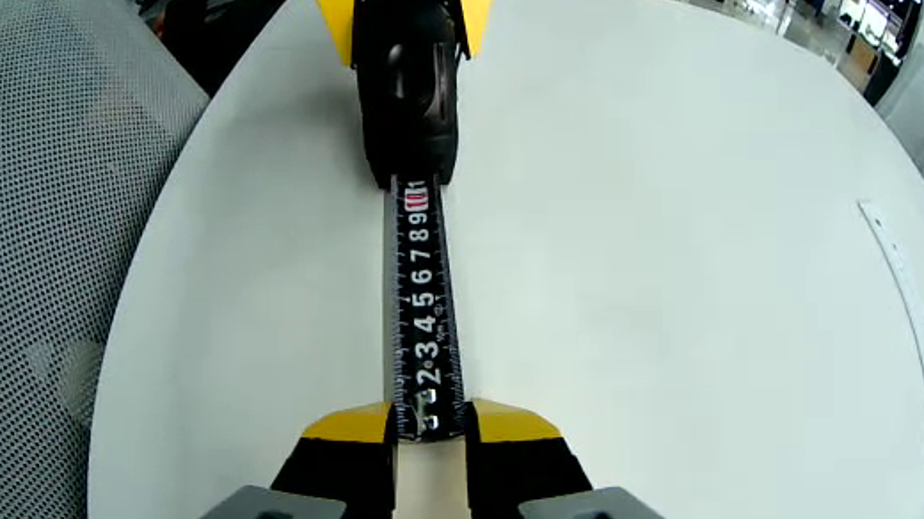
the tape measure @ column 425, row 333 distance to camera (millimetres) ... 128
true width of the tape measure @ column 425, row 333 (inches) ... 1
